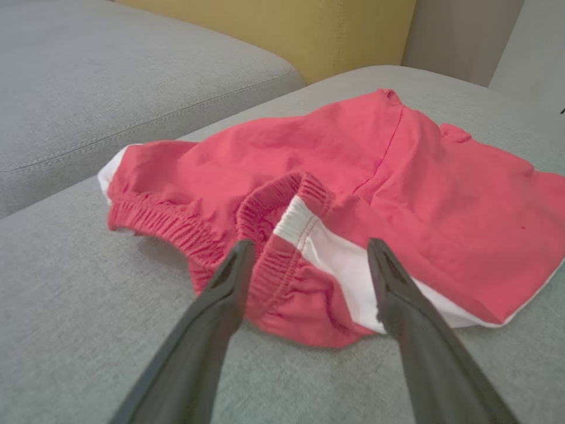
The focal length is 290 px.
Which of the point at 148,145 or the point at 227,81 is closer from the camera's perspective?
the point at 148,145

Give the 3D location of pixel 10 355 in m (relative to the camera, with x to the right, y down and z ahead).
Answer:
(-0.134, 0.071, 0.144)

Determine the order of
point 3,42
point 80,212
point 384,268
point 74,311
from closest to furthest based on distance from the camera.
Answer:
point 384,268, point 74,311, point 80,212, point 3,42

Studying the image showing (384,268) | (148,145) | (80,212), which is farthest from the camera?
(80,212)

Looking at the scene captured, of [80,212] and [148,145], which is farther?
[80,212]

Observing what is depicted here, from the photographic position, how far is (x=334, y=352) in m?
0.137

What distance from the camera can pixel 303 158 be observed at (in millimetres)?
216

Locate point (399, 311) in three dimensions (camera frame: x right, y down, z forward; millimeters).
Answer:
(33, 28, 77)

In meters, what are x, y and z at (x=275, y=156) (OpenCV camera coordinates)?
(-0.005, -0.040, 0.213)

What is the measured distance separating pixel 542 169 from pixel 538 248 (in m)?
0.138

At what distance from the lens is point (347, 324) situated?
13.4cm

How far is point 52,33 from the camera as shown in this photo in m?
0.627

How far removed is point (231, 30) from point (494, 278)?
2.667 ft

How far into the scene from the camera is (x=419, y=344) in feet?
0.216

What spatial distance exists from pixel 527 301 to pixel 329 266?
0.120 m

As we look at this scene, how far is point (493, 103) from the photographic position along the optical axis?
36.9 cm

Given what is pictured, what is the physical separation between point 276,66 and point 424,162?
460 millimetres

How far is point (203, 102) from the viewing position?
47.3 centimetres

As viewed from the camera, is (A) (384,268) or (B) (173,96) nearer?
(A) (384,268)

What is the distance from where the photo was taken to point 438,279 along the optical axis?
0.132 meters

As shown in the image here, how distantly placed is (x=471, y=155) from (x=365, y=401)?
0.740 ft

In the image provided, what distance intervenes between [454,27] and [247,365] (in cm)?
84.4

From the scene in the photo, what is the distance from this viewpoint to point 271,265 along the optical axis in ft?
0.425
